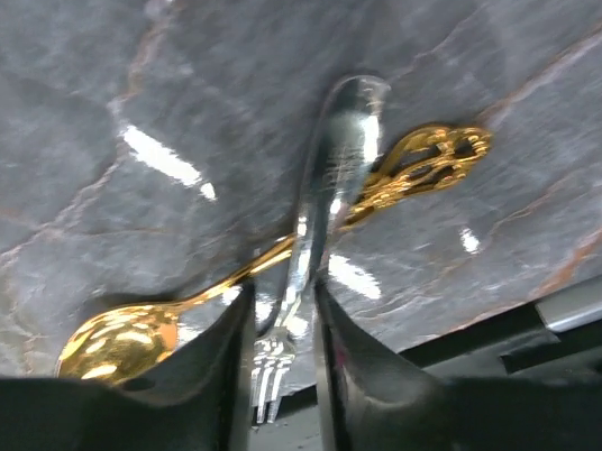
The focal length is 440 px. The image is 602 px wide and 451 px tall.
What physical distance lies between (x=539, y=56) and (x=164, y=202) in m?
0.091

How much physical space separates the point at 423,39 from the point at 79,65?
0.067 m

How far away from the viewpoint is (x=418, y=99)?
9.4cm

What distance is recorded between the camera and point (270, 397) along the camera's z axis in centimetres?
20.7

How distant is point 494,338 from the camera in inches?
7.23

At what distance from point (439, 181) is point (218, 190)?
0.055 m

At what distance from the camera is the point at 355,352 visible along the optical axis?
8.9 cm

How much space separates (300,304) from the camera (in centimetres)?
14.7

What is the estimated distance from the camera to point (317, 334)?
13.2cm

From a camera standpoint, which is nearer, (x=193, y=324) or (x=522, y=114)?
(x=522, y=114)

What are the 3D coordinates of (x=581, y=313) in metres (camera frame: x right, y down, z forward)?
(0.106, 0.033, 0.166)

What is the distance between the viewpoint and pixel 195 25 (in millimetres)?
81

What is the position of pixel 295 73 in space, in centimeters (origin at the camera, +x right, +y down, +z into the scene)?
(-0.1, -3.0, 8.9)

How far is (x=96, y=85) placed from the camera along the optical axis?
89mm

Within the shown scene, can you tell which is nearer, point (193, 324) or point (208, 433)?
point (208, 433)

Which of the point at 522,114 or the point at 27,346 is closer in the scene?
the point at 522,114

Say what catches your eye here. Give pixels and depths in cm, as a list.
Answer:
- fork (326,190): 10.7 cm
- spoon (118,341): 14.4 cm

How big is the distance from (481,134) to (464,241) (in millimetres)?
42
